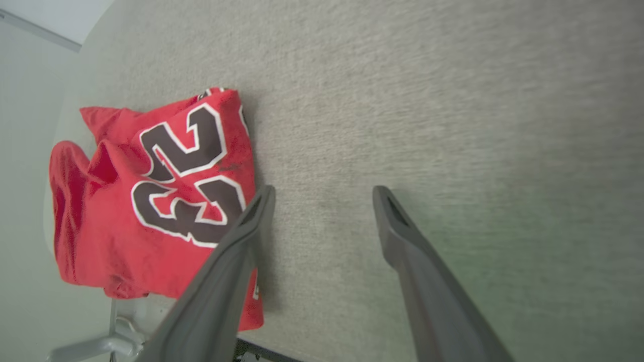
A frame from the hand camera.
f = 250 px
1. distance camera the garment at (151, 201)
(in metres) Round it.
0.15 m
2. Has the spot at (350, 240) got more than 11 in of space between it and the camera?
No
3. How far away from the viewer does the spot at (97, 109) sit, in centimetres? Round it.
22 cm
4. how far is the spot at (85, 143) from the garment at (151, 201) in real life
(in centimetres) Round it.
28 cm
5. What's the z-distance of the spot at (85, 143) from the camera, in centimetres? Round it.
32 cm
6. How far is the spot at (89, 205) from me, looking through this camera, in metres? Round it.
0.20 m
